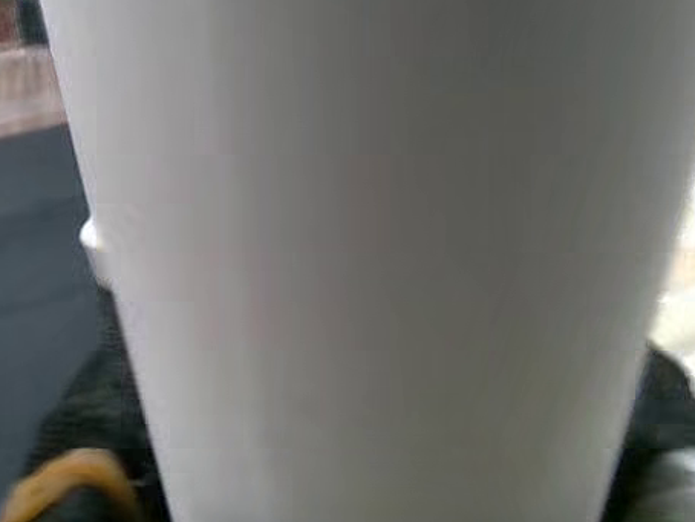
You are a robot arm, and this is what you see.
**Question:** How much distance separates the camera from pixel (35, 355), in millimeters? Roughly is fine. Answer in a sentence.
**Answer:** The camera sees pixel (35, 355) at a depth of 323 millimeters.

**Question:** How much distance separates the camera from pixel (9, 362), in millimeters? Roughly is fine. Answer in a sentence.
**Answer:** Pixel (9, 362) lies at roughly 319 millimeters from the camera.

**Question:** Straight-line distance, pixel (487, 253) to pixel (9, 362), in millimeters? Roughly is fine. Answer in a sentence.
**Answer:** A string stretched from pixel (487, 253) to pixel (9, 362) would measure 334 millimeters.

